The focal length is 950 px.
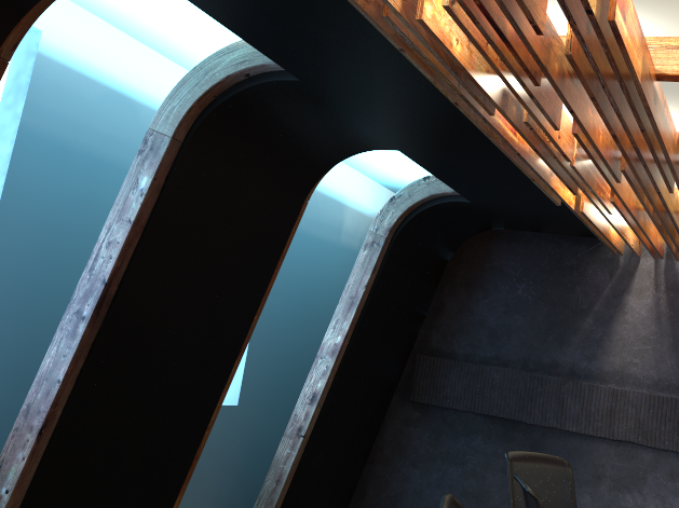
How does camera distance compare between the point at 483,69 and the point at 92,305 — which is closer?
the point at 483,69

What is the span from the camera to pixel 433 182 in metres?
8.04

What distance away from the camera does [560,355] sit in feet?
29.7

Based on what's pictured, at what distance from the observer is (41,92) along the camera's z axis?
5.84 meters

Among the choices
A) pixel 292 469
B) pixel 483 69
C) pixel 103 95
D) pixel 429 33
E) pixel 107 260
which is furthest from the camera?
pixel 292 469

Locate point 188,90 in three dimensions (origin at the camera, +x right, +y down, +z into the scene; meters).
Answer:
(-0.84, -0.90, 5.16)

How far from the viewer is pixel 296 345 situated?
9.47 meters

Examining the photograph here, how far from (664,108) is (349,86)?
1.59 m

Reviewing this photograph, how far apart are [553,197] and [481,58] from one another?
2.63 meters

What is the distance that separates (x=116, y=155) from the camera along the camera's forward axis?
21.6ft

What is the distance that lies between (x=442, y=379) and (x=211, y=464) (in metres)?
2.44

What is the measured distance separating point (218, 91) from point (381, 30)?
5.74ft

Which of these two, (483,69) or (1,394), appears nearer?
(483,69)

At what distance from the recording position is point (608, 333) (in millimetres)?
8910

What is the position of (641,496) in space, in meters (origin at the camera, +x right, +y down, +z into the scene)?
(2.62, 2.07, 8.62)

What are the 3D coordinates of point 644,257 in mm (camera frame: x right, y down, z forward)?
(2825, 20, 8866)

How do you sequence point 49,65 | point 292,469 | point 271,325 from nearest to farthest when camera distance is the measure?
1. point 49,65
2. point 292,469
3. point 271,325

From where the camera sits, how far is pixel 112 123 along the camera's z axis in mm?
6506

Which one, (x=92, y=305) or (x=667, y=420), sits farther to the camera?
(x=667, y=420)

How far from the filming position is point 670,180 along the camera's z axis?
5.59m

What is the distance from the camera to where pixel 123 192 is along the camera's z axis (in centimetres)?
522

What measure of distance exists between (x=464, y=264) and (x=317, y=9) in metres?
5.97

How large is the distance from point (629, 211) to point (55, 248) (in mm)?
3887
